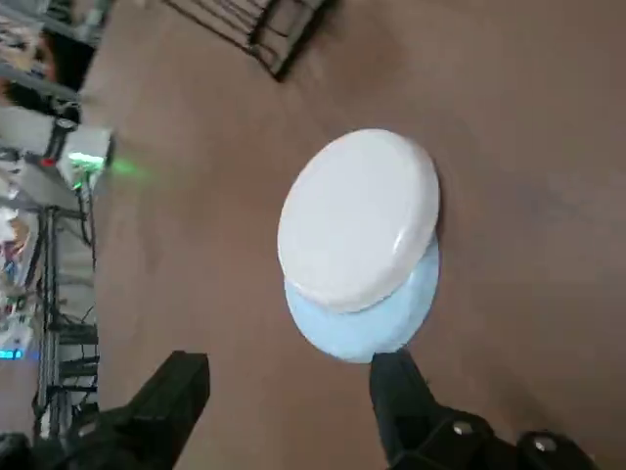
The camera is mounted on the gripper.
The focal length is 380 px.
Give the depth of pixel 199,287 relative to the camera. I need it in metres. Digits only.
0.592
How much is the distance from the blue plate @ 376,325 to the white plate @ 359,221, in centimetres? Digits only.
8.8
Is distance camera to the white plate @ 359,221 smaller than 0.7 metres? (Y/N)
Y
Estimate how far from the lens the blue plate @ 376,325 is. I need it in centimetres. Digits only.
31.6
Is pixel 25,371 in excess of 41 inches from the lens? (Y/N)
Y
